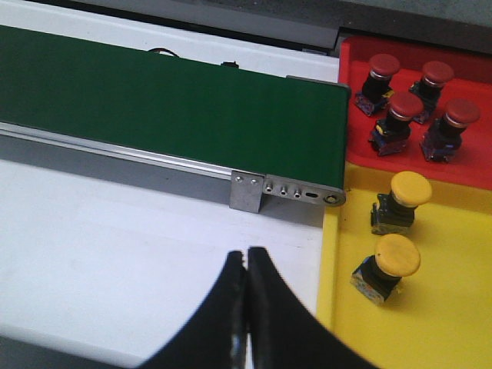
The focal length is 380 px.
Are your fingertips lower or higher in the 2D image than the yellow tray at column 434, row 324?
The fingertips are higher in the 2D image.

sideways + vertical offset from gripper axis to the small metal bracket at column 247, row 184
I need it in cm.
Go 0.1 cm left and 7.2 cm down.

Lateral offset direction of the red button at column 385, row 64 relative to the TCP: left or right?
It's right for the red button at column 385, row 64.

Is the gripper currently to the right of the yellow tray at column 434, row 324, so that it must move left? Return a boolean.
False

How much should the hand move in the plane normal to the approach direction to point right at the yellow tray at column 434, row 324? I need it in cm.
In the gripper frame, pointing the fingers straight at the yellow tray at column 434, row 324 calls for a shift of 17.7 cm right and 18.9 cm down.

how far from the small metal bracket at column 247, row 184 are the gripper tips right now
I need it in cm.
About 26.8 cm.

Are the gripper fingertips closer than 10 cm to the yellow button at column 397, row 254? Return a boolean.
False

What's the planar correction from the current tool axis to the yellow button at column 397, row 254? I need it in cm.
The gripper should go 12.5 cm right and 10.4 cm down.

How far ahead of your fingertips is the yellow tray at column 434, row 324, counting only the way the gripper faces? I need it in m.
Around 0.194 m forward.

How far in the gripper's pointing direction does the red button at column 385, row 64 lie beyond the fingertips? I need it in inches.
I'd say 15.4 in.

